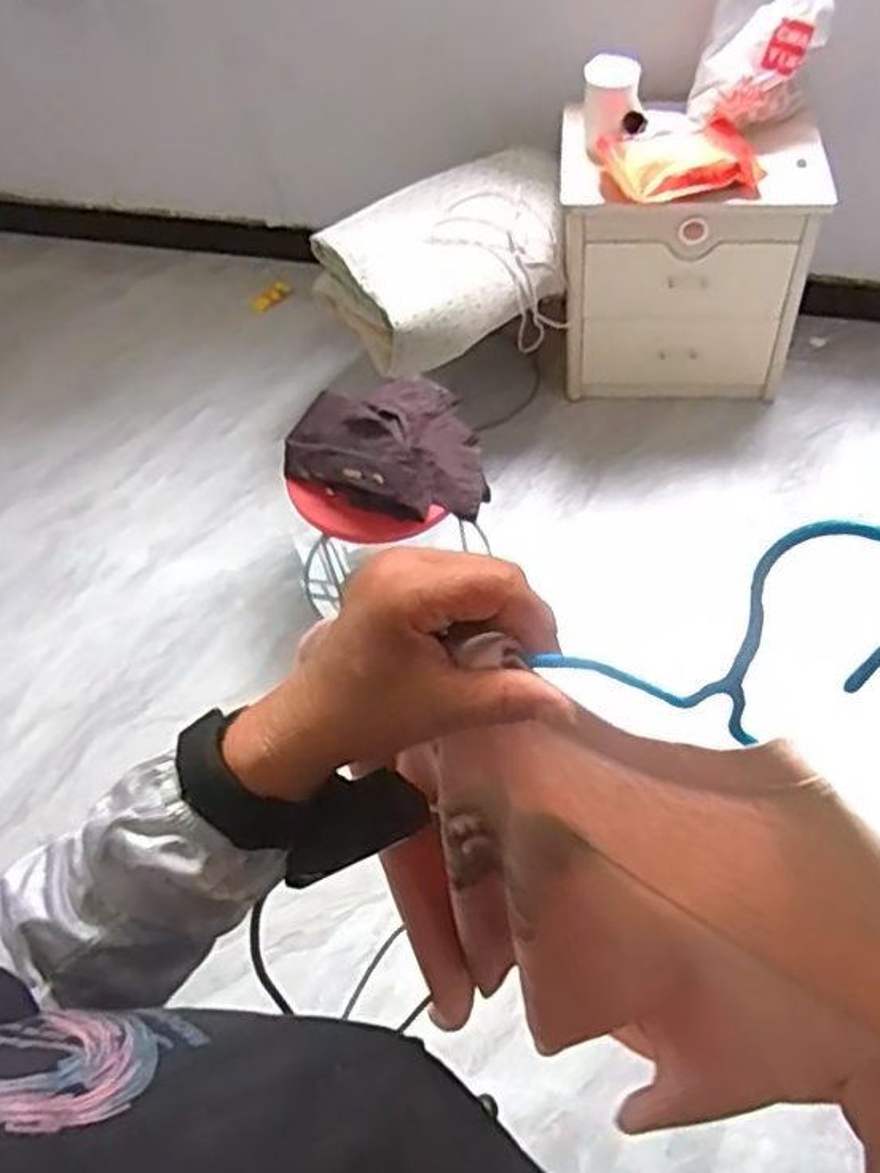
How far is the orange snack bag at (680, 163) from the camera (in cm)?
155.9
